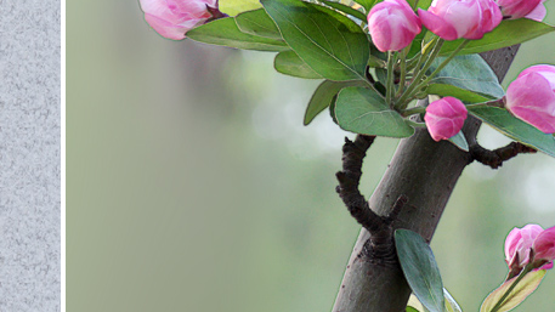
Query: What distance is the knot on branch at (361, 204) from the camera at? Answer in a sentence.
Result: Relative to the camera, the knot on branch at (361, 204) sits at a depth of 35.1 centimeters.
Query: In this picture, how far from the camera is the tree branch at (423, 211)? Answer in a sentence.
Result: Relative to the camera, the tree branch at (423, 211) sits at a depth of 38.0 centimeters.
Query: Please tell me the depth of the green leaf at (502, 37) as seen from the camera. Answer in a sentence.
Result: The distance from the camera to the green leaf at (502, 37) comes out to 34.5 centimeters.
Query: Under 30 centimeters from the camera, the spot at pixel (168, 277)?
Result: no
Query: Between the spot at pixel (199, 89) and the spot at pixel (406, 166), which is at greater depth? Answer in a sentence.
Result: Of the pair the spot at pixel (199, 89) and the spot at pixel (406, 166), the one farther out is the spot at pixel (199, 89).
